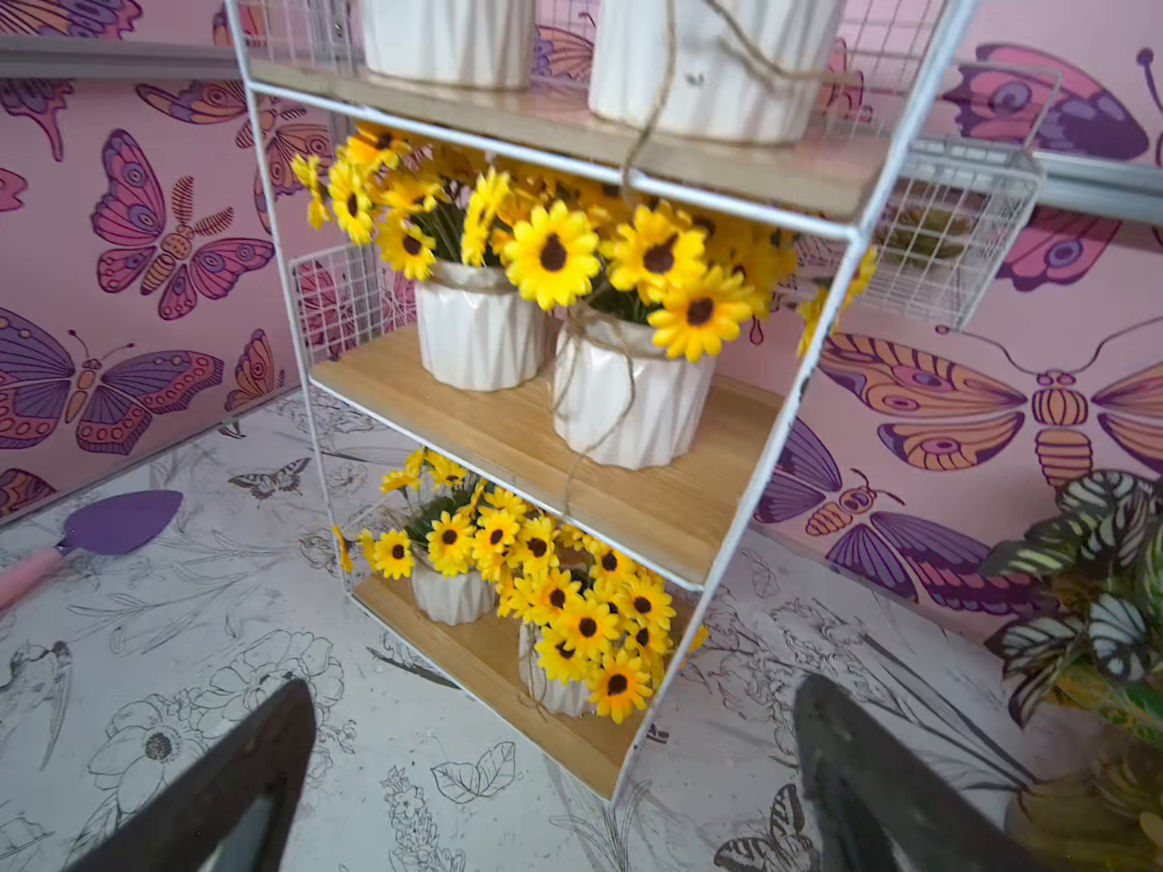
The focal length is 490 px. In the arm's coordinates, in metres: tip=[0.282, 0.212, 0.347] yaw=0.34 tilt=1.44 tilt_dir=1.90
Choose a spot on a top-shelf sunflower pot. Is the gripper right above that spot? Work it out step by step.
Top-shelf sunflower pot: pixel (461, 43)
Going straight down, the gripper lands: below the picture
Gap right in the picture ≈ -0.053 m
Gap up in the picture ≈ 0.238 m
Picture right, in the arm's axes = (cos(yaw), sin(yaw)) = (cos(0.34), sin(0.34)) = (0.943, 0.333)
Picture up, in the arm's axes = (-sin(yaw), cos(yaw)) = (-0.333, 0.943)
Move = gap right * picture right + gap up * picture up = -0.053 * (0.943, 0.333) + 0.238 * (-0.333, 0.943) = (-0.129, 0.207) m
Goal = tip + move = (0.282, 0.212) + (-0.129, 0.207) = (0.153, 0.419) m
Distance to move = sqrt((-0.129)^2 + 0.207^2) = 0.244 m
Lined up (within 0.02 m)? 0.244 >= 0.02, so no
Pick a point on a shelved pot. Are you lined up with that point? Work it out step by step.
Shelved pot: pixel (656, 428)
Going straight down, the gripper lands: below the picture
Gap right in the picture ≈ 0.057 m
Gap up in the picture ≈ 0.170 m
Picture right, in the arm's axes = (cos(yaw), sin(yaw)) = (cos(0.34), sin(0.34)) = (0.943, 0.333)
Picture up, in the arm's axes = (-sin(yaw), cos(yaw)) = (-0.333, 0.943)
Move = gap right * picture right + gap up * picture up = 0.057 * (0.943, 0.333) + 0.170 * (-0.333, 0.943) = (-0.003, 0.179) m
Goal = tip + move = (0.282, 0.212) + (-0.003, 0.179) = (0.279, 0.391) m
Distance to move = sqrt((-0.003)^2 + 0.179^2) = 0.179 m
Lined up (within 0.02 m)? 0.179 >= 0.02, so no
